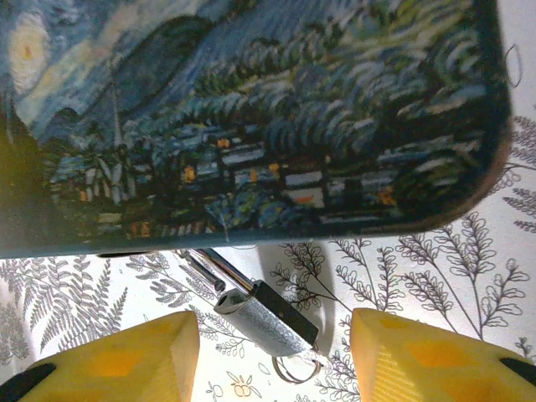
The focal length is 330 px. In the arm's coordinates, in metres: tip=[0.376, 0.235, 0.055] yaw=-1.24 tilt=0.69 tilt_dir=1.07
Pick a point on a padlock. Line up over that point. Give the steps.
Padlock: pixel (264, 322)
Going straight down, the gripper lands at: (324, 294)
Offset right in the picture ≈ -0.015 m
Offset up in the picture ≈ -0.006 m
Picture right, in the arm's axes = (cos(yaw), sin(yaw)) = (cos(-1.24), sin(-1.24)) = (0.325, -0.946)
Picture up, in the arm's axes = (-sin(yaw), cos(yaw)) = (0.946, 0.325)
Move = offset right × picture right + offset up × picture up = -0.015 × (0.325, -0.946) + (-0.006) × (0.946, 0.325) = (-0.011, 0.012) m
Goal = tip + move = (0.376, 0.235) + (-0.011, 0.012) = (0.365, 0.247) m
Length of the move = √((-0.011)² + 0.012²) = 0.016 m
Lined up before the move (within 0.02 m)? 0.016 < 0.02, so yes
